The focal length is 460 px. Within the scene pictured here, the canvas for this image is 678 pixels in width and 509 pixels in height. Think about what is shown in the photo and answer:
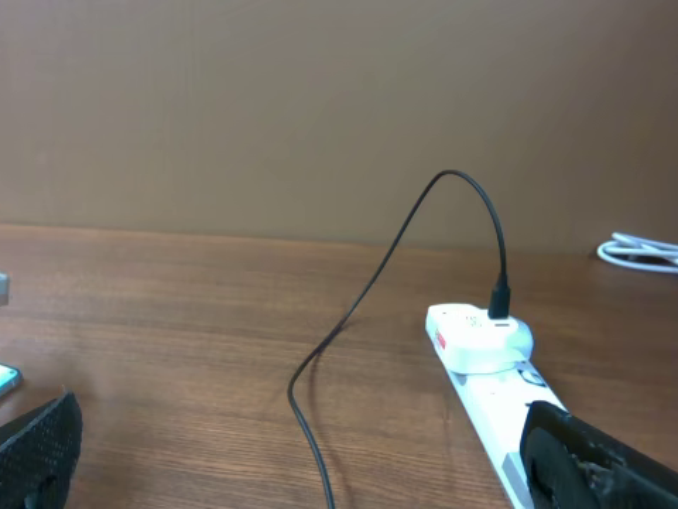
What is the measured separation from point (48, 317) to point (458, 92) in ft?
1.716

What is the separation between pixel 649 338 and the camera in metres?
0.464

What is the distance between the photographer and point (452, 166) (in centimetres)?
60.0

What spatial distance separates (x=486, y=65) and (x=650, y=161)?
0.777 ft

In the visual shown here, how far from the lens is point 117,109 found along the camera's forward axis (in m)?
0.586

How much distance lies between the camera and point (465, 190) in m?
0.614

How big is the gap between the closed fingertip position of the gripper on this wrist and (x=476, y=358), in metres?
0.285

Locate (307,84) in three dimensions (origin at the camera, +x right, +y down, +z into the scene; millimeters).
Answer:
(-40, -210, 563)

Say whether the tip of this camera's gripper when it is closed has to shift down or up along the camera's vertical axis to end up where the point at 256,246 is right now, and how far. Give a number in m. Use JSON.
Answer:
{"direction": "up", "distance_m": 0.045}

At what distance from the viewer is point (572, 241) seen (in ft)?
2.090

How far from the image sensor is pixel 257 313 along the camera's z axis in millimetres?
473

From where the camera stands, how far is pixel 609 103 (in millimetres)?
560

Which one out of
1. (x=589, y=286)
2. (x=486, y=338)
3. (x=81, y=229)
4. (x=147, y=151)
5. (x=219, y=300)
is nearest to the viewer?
(x=486, y=338)

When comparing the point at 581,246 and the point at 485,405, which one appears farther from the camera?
the point at 581,246

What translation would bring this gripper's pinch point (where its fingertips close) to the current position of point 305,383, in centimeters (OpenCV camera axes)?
(-2.0, 7.3, 28.5)

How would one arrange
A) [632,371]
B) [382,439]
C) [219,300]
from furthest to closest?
[219,300]
[632,371]
[382,439]

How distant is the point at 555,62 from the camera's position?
1.782ft

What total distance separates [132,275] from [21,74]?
0.318m

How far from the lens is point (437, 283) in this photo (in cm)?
54.9

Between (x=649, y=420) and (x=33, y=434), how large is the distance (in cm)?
41.7

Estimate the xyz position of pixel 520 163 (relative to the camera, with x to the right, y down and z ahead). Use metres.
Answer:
(0.227, -0.115, 0.595)

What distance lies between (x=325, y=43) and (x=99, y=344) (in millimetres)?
416

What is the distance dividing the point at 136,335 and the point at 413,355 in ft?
0.858

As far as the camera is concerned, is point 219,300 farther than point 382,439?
Yes

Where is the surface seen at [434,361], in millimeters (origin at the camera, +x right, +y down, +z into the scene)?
(83, 95, 415)

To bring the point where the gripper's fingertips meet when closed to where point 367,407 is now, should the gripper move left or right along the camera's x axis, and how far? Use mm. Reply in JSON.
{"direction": "right", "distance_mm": 30}

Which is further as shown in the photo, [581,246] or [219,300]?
[581,246]
